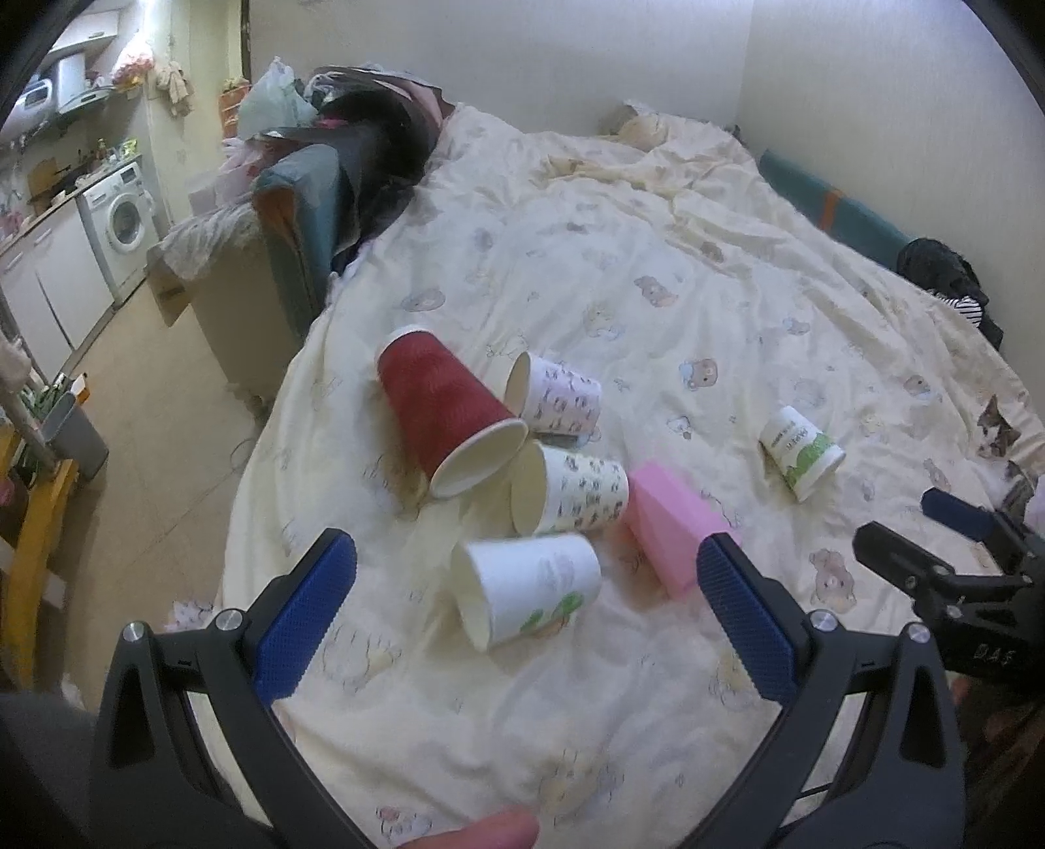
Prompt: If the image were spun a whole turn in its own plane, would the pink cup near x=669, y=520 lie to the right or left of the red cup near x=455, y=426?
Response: Right.

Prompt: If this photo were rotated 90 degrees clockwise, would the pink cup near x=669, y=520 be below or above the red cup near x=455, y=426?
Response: Below.

